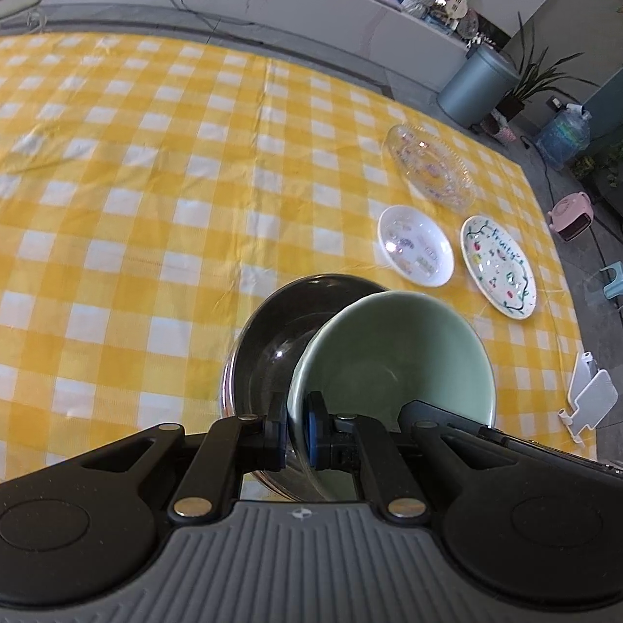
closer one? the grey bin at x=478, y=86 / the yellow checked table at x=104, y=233 yellow checked table
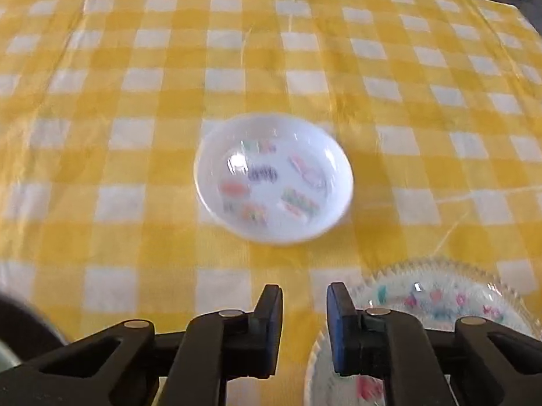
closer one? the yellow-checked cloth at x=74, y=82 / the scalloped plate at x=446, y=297 scalloped plate
